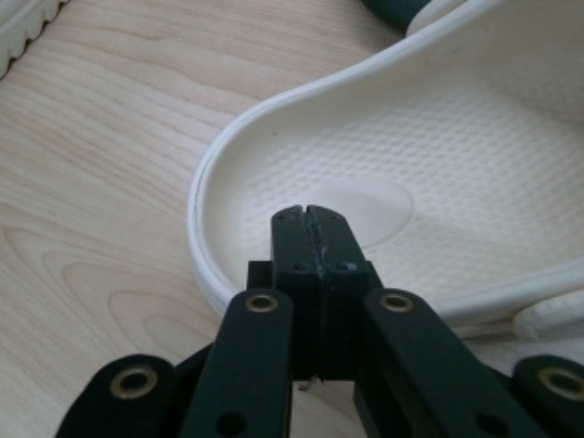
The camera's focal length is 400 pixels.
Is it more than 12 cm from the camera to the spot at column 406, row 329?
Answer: No
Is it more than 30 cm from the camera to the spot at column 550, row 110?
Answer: No
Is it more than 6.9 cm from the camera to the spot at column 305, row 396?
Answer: Yes
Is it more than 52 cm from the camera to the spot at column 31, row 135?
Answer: No
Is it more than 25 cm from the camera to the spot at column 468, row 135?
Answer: No
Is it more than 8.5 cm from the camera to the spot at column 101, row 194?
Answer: Yes
